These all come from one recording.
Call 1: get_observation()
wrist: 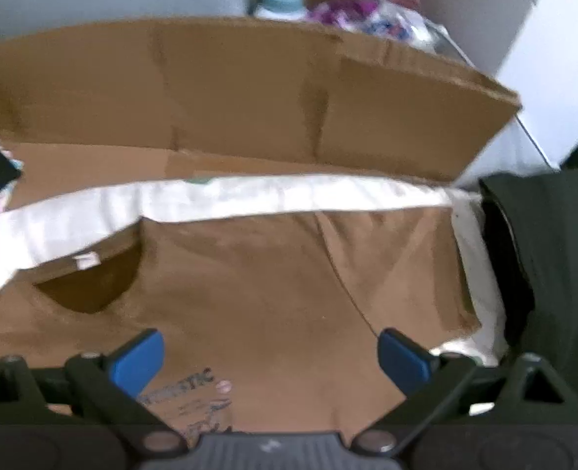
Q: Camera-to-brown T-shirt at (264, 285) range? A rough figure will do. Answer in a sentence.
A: The camera is 41 cm from the brown T-shirt at (264, 285).
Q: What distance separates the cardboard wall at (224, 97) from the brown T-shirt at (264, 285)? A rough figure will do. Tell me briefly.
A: Close to 23 cm.
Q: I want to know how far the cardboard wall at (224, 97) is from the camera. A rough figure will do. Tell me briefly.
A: 43 cm, roughly.
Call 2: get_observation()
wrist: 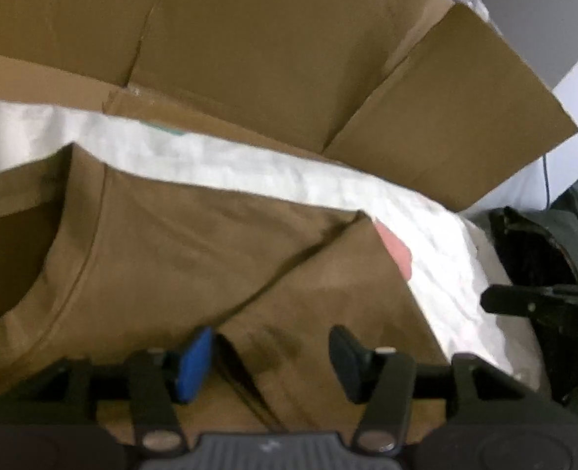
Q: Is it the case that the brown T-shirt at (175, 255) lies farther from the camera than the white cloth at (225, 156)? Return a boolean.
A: False
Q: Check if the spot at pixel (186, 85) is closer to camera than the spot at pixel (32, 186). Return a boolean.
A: False
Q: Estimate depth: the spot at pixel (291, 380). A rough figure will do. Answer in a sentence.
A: It's roughly 17 cm from the lens.
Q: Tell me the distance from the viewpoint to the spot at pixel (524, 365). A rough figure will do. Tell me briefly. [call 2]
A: 28 cm or so.
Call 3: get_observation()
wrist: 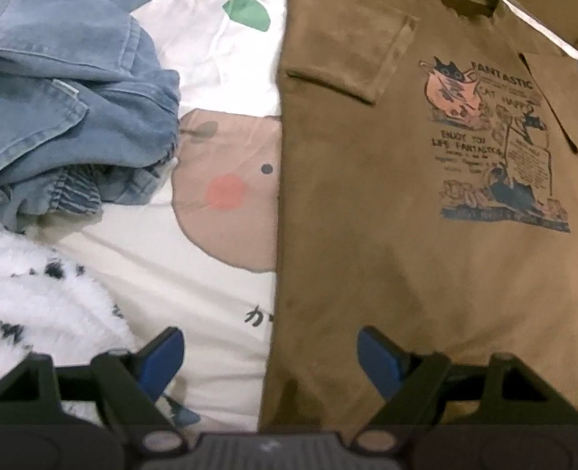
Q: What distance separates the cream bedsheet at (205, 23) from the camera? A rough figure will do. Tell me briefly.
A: Around 38 cm.
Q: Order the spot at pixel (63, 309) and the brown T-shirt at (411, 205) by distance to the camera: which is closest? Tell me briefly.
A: The spot at pixel (63, 309), it seems.
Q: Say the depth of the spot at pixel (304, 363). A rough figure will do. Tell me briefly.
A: 28 cm, roughly.
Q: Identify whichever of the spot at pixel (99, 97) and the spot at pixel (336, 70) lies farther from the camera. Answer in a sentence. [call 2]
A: That's the spot at pixel (336, 70).
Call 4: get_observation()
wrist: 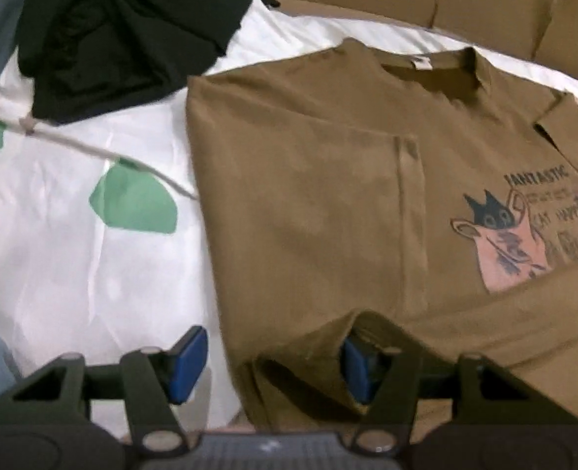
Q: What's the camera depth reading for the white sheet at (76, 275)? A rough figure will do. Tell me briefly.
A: Estimated at 19 cm.
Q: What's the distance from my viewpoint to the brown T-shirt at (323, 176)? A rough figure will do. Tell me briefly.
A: 24 cm from the camera.
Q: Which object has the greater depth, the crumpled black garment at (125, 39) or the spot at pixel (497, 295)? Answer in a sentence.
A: The farther one is the crumpled black garment at (125, 39).
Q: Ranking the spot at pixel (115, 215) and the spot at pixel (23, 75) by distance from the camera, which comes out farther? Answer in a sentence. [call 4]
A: The spot at pixel (23, 75) is further away.
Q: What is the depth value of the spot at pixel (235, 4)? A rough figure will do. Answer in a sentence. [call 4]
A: It's 32 cm away.
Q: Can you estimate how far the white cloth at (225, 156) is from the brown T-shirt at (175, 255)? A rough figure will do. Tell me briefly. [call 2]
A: Estimated: 10 cm.
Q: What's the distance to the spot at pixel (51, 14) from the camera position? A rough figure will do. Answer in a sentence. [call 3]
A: I'd say 23 cm.
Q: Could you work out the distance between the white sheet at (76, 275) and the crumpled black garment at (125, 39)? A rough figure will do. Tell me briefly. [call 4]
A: Close to 23 cm.
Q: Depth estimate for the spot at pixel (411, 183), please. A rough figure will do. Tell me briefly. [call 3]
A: Somewhere near 34 cm.
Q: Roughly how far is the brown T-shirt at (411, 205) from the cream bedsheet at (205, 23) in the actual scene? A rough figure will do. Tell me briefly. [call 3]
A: approx 31 cm
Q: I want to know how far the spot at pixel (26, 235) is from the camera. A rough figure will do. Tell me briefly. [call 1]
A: Maybe 44 cm.
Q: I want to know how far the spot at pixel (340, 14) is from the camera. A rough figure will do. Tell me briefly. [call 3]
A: Maybe 40 cm.
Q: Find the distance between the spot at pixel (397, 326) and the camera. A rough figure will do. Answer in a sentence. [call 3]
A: I'd say 30 cm.
